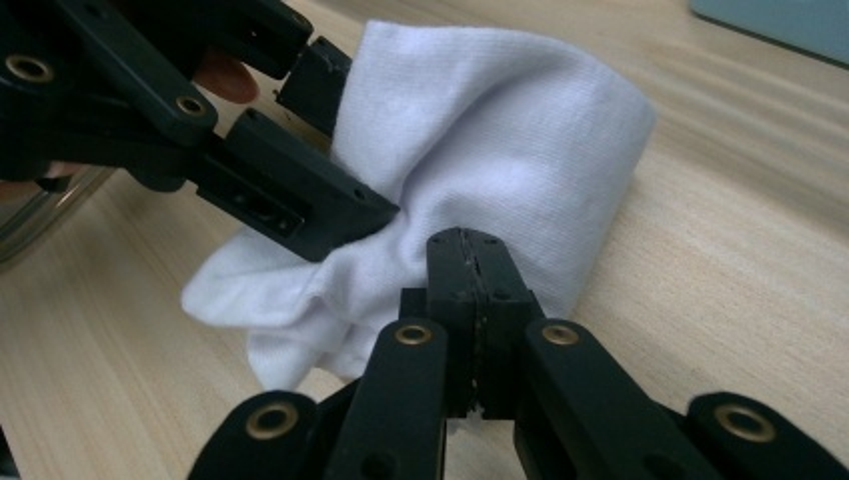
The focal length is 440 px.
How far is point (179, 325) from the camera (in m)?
0.150
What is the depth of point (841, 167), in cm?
11.3
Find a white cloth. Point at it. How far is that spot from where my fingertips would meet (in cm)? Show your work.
Where the fingertips would meet: pixel (458, 264), depth ≈ 11.2 cm
White cloth: pixel (485, 123), depth ≈ 8.8 cm
Ahead = object depth − fingertip depth = 8.8 − 11.2 = -2.4 cm
Right of the fingertips ≈ 0.4 cm
Down from the fingertips ≈ -3.0 cm
Distance = √(ahead² + right² + down²) = √((-2.4)² + 0.4² + (-3.0)²) = 3.9 cm
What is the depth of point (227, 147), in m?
0.101
